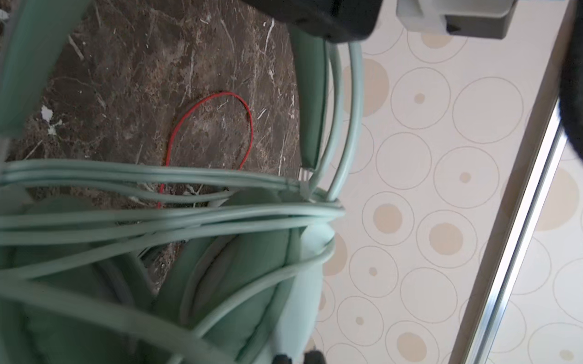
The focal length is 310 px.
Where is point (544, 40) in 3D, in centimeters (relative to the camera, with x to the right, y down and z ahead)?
(39.8, -20.7, 48.5)

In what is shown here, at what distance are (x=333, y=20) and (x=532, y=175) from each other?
536mm

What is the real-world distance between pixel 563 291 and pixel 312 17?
63.9 centimetres

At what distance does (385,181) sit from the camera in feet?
2.028

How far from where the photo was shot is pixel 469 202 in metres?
0.553

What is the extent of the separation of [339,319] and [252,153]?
16.38 inches

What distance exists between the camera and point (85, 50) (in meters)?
0.255

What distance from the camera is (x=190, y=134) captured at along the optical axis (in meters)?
0.375

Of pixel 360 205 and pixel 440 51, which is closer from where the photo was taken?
pixel 440 51

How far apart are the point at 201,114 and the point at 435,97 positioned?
1.377ft

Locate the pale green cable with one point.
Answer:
[124, 179]

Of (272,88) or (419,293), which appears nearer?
(272,88)

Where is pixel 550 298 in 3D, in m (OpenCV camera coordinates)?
(0.434, 0.183, 0.505)

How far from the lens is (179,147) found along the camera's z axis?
0.365 metres

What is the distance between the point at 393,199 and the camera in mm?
614

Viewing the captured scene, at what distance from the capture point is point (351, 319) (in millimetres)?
675

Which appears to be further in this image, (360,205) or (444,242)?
(360,205)

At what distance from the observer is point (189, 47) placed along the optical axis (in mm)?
342
